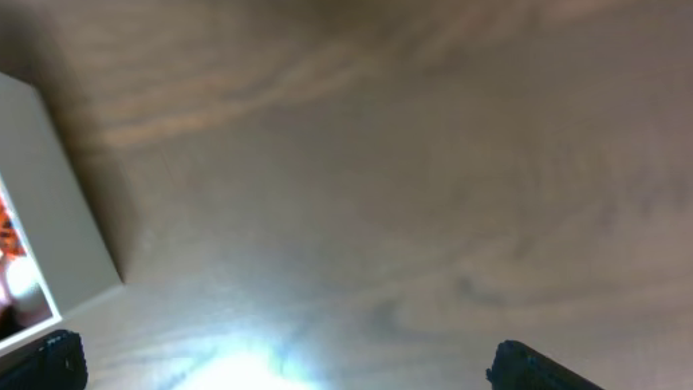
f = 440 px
What side-to-side motion aligns the claw with the container at (34, 185)? Use cm. -> About 17.4 cm to the left, I think.
how far till the fingertips are even with the container at (34, 185)
Use cm. -> 20.6 cm.
